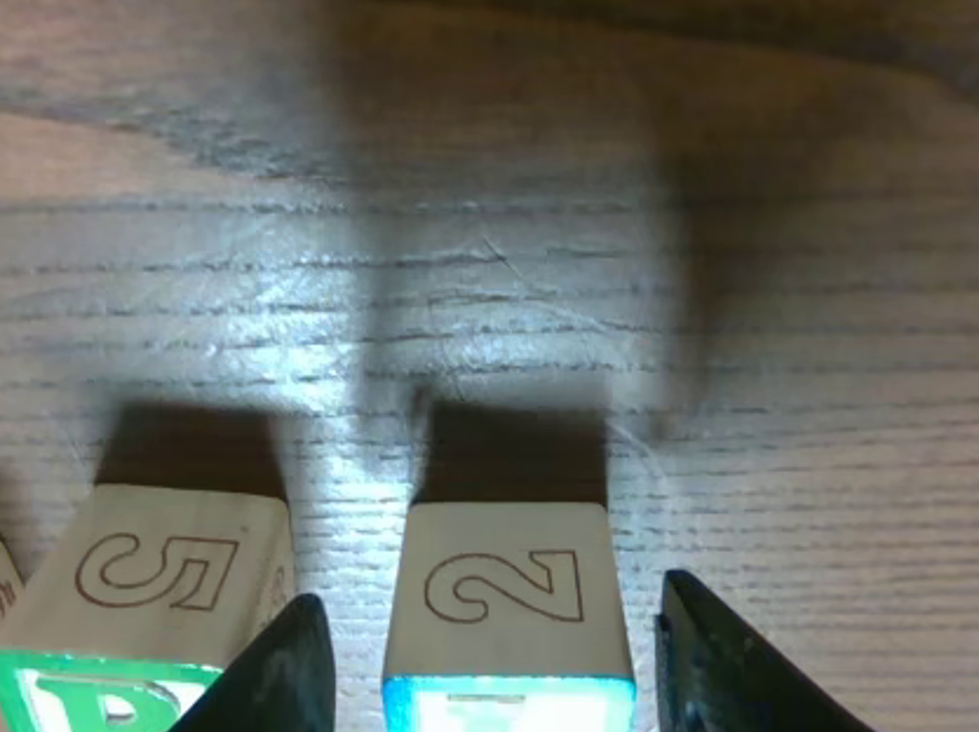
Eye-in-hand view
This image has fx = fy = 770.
- Which side of the pale block at column 160, row 585, right or left in the camera view, faces away from the cube at column 510, row 690?
- left
- Tallying items from right to left across the image, does the pale block at column 160, row 585 get tallied before the cube at column 510, row 690?
- no
